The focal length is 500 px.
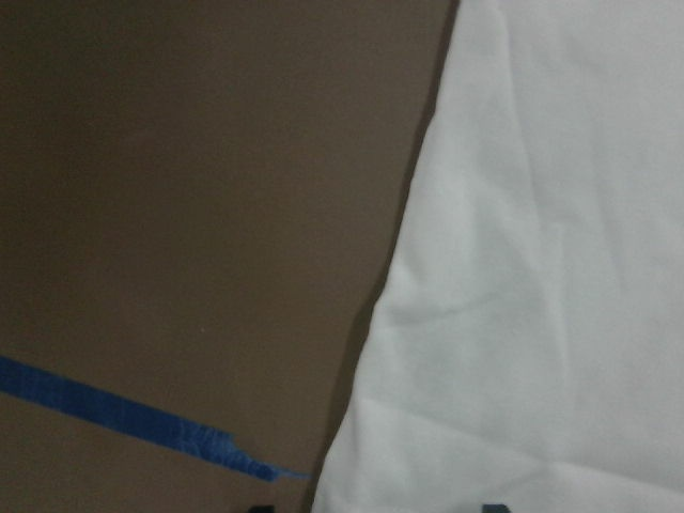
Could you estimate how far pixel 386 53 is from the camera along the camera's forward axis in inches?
5.66

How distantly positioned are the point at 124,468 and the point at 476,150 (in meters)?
0.139

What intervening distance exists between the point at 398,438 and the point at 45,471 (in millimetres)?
103

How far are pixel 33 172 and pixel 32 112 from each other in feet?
0.054

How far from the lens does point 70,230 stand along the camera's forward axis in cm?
14.1

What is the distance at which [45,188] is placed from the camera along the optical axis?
13.9 cm

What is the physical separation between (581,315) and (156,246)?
129 millimetres

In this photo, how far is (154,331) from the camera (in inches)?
5.66

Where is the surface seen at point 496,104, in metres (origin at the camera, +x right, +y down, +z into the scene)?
(0.045, -0.046, 0.146)

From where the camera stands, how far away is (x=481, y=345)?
0.150 metres

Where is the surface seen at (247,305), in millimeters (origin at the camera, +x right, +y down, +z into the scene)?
(-28, 13, 145)

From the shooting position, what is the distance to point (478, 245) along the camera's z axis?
14.8cm

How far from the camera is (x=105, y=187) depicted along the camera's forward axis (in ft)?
0.461

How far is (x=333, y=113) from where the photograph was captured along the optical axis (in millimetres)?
144

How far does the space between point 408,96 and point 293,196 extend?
0.045 metres

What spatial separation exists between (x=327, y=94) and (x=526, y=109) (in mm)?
59

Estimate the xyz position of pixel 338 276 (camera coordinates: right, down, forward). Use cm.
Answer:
(-0.1, 0.5, 14.7)

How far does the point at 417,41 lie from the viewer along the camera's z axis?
0.474 ft
